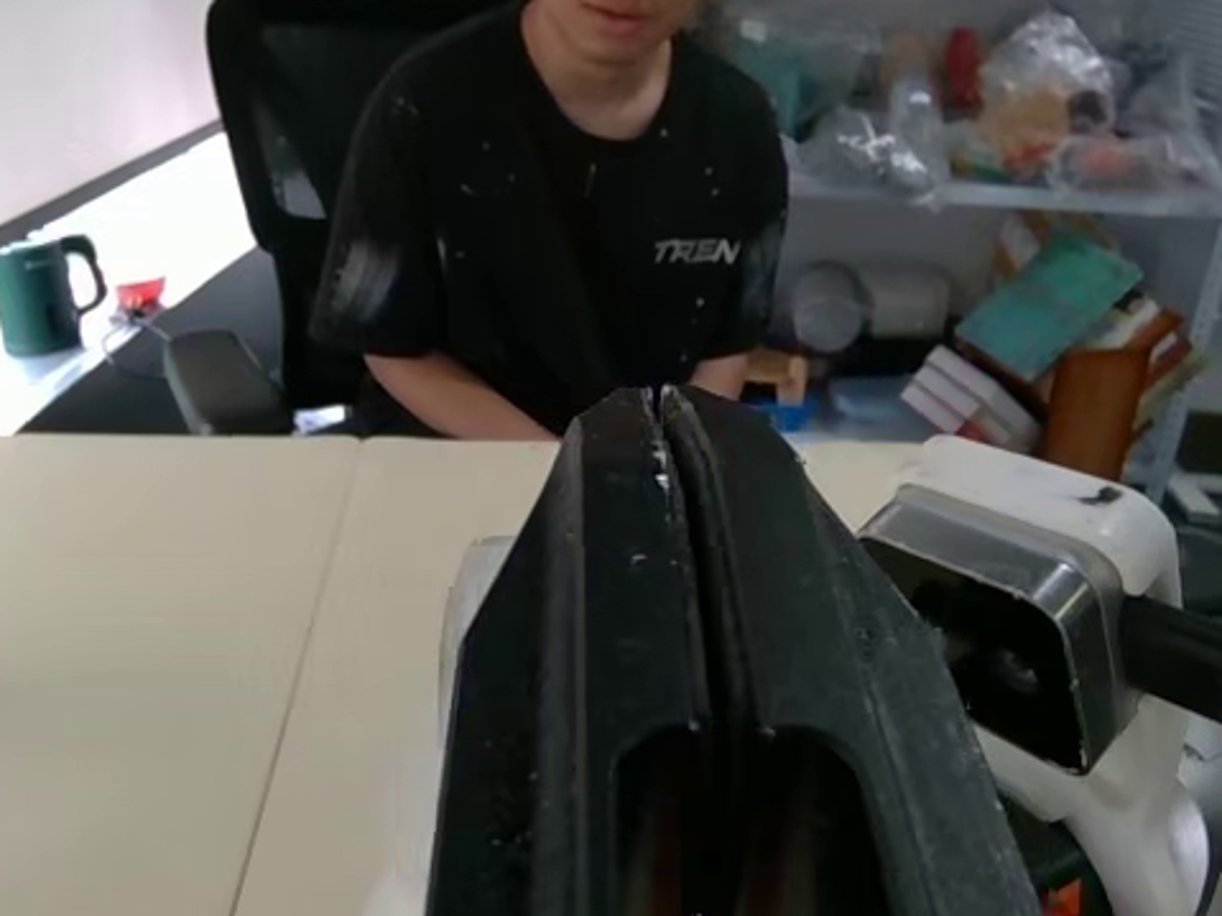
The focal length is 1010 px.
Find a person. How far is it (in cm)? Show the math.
Location: (611, 213)
Opposite edges: (407, 56), (774, 118)
Size in pixels = √((774 − 407)² + (118 − 56)²) = 372 px
True size ≈ 33.3 cm
Depth = focal length × true size / size in pixels = 1010 × 33.3 / 372 = 90.4 cm
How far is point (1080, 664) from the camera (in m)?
0.148
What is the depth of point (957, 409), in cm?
148.7
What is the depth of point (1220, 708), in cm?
14.8
